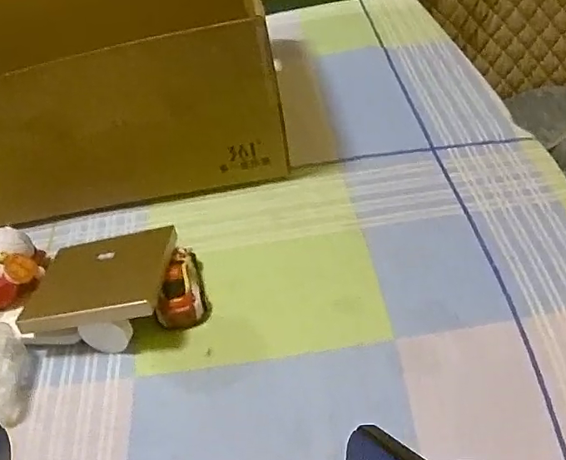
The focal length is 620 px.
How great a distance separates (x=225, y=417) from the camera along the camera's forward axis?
310mm

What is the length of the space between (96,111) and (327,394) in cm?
23.3

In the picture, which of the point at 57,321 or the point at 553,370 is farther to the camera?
the point at 57,321

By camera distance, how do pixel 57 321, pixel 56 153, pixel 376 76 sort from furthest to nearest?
pixel 376 76
pixel 56 153
pixel 57 321

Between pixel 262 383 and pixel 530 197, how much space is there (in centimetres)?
23.1

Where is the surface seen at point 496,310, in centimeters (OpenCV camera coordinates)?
(12.4, 4.4, 34.4)

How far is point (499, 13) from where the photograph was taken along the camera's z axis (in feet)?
2.602

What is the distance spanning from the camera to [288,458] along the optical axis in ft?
0.946

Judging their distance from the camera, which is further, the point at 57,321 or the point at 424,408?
the point at 57,321

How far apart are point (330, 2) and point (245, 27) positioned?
0.355 m

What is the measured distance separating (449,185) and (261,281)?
0.155m

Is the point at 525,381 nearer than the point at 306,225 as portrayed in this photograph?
Yes

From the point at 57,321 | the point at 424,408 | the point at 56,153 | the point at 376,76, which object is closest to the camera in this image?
the point at 424,408

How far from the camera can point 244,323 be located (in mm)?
359

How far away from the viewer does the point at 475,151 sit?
0.458 m

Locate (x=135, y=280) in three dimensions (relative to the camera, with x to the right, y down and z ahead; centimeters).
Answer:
(-8.4, 2.9, 34.9)

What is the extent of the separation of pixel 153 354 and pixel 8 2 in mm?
388

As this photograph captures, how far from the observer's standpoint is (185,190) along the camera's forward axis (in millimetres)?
449

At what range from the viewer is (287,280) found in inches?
14.98

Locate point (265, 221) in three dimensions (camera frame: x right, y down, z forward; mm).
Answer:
(-11, -6, 423)

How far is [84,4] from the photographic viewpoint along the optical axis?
1.773 feet

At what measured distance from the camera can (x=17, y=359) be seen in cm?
33.4

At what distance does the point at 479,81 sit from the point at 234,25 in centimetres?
26.2
